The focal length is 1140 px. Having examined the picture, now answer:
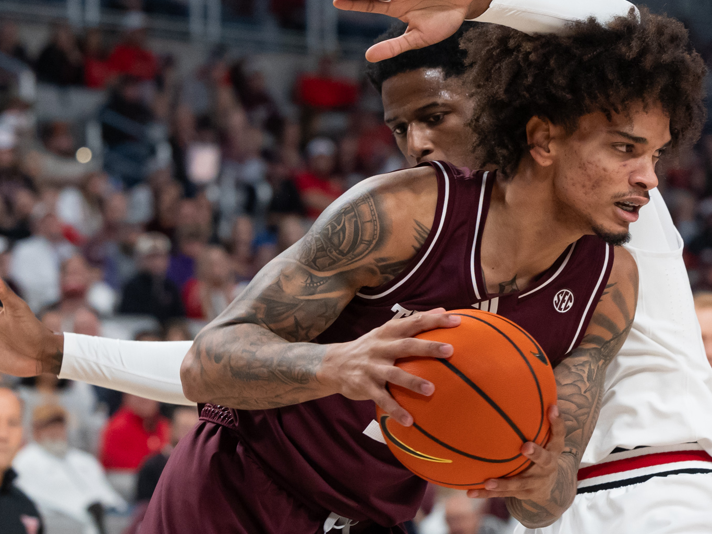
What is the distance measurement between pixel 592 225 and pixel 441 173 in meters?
0.38

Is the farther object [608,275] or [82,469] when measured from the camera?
[82,469]

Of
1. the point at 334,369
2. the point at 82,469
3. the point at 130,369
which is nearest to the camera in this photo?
the point at 334,369

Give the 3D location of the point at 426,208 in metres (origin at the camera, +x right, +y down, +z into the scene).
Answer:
(0.16, -0.13, 2.59)

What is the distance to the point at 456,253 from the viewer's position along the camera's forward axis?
261cm

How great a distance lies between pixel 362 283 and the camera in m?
2.58

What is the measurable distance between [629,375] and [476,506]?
13.8ft

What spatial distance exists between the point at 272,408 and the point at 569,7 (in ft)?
3.88

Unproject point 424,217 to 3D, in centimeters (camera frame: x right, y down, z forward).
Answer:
(15, -11, 258)

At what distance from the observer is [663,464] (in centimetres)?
292

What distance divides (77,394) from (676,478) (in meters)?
5.31

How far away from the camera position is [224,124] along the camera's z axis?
12.1 meters

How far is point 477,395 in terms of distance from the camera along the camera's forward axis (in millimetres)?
2228

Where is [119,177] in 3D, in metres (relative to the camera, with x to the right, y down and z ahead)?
(-2.29, -0.87, 11.03)

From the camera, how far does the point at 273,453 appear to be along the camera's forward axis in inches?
110

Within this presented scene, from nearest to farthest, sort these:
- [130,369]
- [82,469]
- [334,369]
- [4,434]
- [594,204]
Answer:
[334,369] < [594,204] < [130,369] < [4,434] < [82,469]

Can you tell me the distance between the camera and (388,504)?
2874 mm

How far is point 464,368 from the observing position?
2214mm

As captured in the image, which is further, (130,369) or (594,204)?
(130,369)

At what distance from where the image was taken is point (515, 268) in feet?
8.84

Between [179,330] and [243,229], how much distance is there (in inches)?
103

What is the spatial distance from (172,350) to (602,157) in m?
1.38

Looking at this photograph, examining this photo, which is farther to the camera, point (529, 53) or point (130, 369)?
point (130, 369)
